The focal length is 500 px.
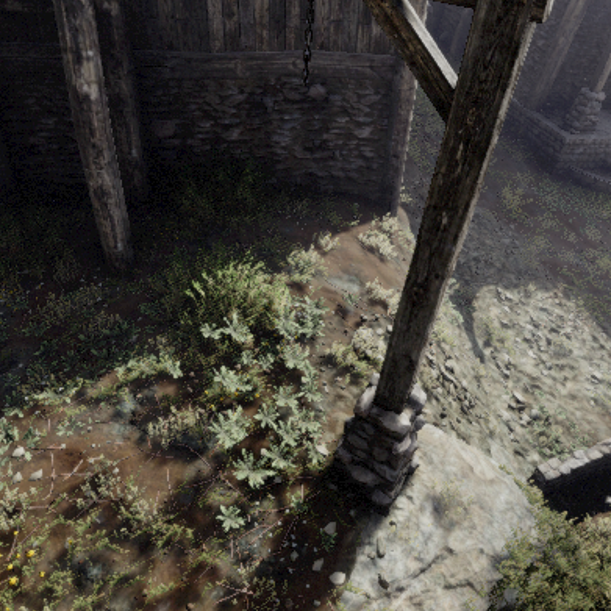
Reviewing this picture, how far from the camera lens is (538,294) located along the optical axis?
11.6 meters

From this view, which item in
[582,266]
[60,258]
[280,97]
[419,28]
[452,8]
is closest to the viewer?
[419,28]

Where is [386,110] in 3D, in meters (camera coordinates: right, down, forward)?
(1.54, -3.67, 9.15)

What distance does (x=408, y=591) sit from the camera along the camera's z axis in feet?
15.6

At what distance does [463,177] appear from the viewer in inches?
120

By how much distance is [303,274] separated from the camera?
7919 mm

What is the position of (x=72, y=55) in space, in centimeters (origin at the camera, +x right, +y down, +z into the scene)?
(-262, -284, 573)

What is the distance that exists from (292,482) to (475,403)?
12.7ft

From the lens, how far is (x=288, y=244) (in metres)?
8.40

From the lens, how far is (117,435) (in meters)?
5.59

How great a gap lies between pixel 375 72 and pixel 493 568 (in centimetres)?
768

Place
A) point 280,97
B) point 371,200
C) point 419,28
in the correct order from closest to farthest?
point 419,28, point 280,97, point 371,200

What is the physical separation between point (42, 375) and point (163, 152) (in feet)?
14.7

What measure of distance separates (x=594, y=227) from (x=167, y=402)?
13.0m

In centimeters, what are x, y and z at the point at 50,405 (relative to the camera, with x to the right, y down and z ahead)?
(-282, 110, 581)

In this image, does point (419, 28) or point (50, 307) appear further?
point (50, 307)

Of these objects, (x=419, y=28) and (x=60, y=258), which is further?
(x=60, y=258)

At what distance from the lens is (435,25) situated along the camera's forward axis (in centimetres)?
2010

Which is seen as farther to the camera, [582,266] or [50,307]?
[582,266]

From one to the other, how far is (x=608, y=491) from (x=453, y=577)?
5157 millimetres

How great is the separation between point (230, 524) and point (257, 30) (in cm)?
713

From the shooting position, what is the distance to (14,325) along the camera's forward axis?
6664 millimetres

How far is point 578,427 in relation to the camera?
364 inches
